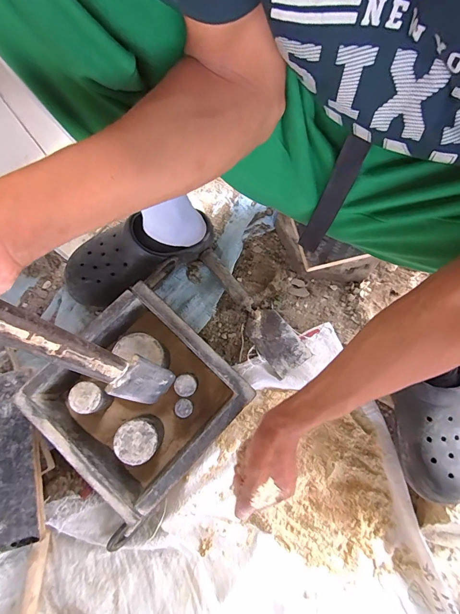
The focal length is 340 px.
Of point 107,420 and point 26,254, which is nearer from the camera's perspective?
point 26,254

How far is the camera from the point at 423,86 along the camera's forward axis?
0.235 m

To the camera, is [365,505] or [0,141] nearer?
[0,141]

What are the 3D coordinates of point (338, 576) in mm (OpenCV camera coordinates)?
(164, 407, 514)

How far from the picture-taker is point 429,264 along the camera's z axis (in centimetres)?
37.3

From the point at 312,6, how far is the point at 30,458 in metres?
0.600

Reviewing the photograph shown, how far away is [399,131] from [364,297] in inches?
15.47

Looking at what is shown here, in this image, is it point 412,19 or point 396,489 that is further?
point 396,489

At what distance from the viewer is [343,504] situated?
53.3cm

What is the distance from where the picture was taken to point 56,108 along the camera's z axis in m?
0.321

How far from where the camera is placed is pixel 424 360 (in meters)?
0.307

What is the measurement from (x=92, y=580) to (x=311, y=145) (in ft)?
2.207

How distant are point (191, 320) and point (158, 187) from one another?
1.198 feet

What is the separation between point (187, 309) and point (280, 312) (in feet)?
0.555

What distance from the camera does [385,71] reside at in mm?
238

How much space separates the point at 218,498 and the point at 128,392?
26.4 centimetres

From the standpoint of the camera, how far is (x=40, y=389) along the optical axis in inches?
18.37

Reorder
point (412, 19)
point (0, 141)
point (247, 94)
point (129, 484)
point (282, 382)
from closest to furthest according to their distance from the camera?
point (412, 19), point (247, 94), point (0, 141), point (129, 484), point (282, 382)

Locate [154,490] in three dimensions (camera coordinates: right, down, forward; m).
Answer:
(-0.098, 0.240, 0.445)

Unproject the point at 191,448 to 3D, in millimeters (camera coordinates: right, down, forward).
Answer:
(-52, 192, 462)

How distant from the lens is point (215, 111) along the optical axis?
0.906 feet

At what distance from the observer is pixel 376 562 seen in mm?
519

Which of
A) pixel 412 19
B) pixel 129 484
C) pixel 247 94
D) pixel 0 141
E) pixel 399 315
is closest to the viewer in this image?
pixel 412 19
